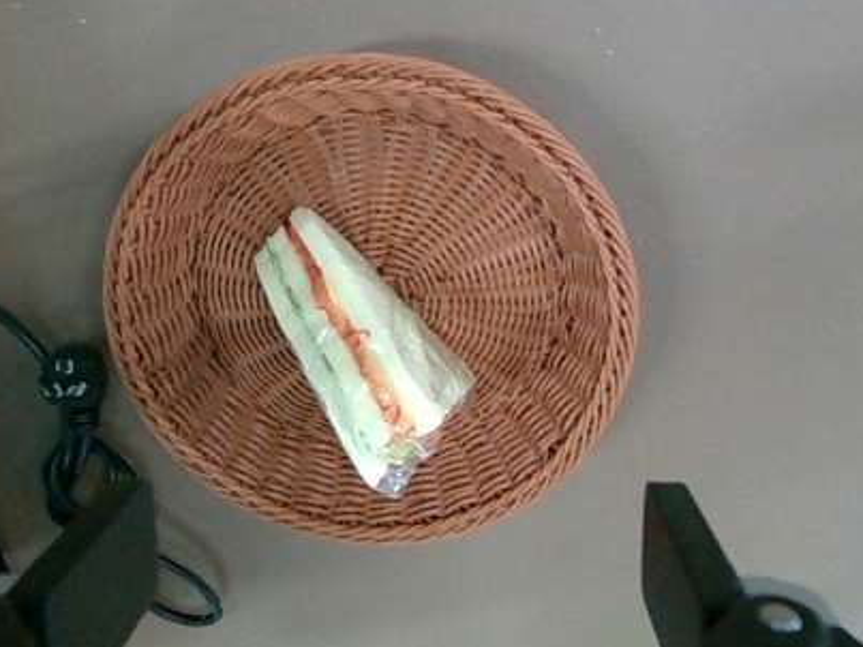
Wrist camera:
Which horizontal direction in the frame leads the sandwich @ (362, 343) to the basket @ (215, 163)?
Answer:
left
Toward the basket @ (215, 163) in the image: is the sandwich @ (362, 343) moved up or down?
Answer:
up
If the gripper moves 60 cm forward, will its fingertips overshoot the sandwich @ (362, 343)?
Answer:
yes
